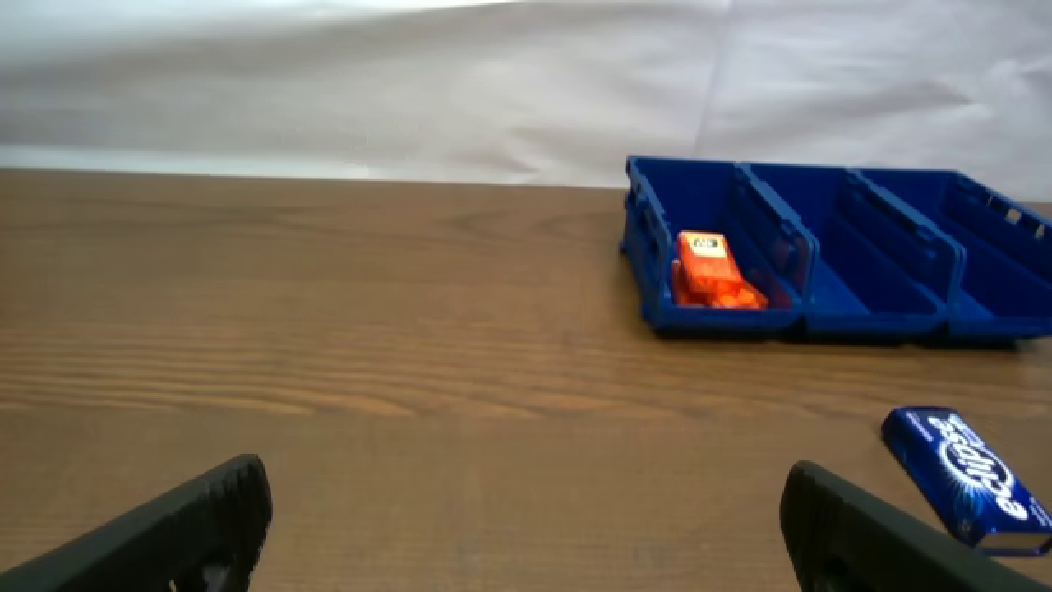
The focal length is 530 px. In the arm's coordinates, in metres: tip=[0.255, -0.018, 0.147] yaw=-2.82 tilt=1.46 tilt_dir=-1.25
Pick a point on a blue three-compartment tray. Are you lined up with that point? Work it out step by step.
Blue three-compartment tray: at (881, 252)
Where the gripper would land if it went straight down: below the picture
Error right in the picture ≈ 0.271 m
Error up in the picture ≈ 0.320 m
Picture right, in the arm's axes = (cos(yaw), sin(yaw)) = (cos(-2.82), sin(-2.82)) = (-0.949, -0.316)
Picture up, in the arm's axes = (-sin(yaw), cos(yaw)) = (0.316, -0.949)
Move = error right * picture right + error up * picture up = 0.271 * (-0.949, -0.316) + 0.320 * (0.316, -0.949) = (-0.156, -0.389) m
Target = tip + move = (0.255, -0.018) + (-0.156, -0.389) = (0.099, -0.407) m
Distance to move = sqrt((-0.156)^2 + (-0.389)^2) = 0.419 m
Lined up (within 0.02 m)? 0.419 >= 0.02, so no
